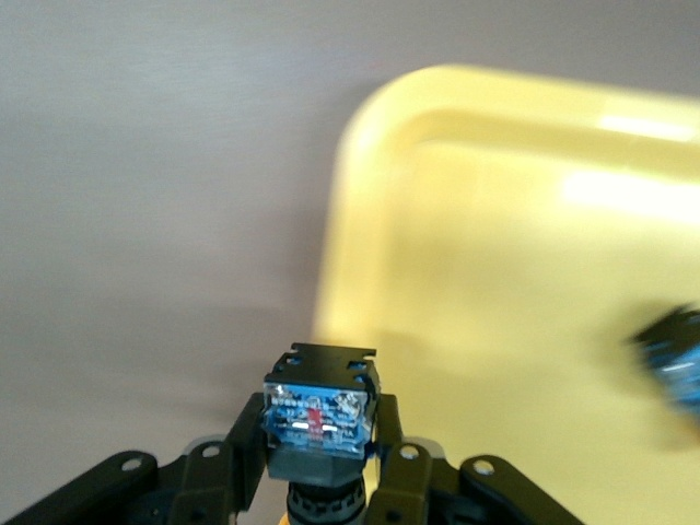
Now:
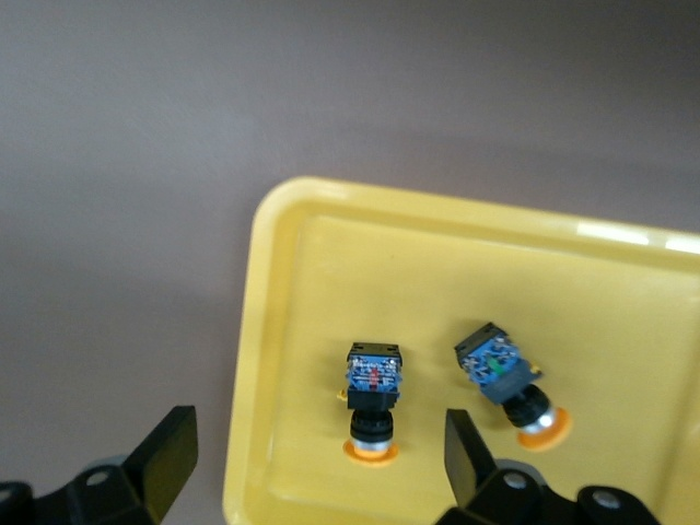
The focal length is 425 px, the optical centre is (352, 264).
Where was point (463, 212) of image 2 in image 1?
out of view
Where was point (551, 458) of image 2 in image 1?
out of view
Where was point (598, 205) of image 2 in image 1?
out of view
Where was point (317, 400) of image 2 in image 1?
[421, 419]
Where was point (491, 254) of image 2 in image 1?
out of view
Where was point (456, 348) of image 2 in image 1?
[637, 341]
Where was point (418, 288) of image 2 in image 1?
[583, 253]
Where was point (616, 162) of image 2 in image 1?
out of view
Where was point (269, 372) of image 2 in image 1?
hidden
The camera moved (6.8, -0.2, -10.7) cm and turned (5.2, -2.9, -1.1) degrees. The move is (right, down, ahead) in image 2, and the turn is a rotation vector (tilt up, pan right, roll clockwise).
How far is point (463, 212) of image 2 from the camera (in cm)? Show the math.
In image 1: out of view, so can't triangulate
Depth by eye ≈ 25.6 cm
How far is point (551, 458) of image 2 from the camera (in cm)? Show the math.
In image 1: out of view, so can't triangulate
Depth by eye ≈ 30.1 cm
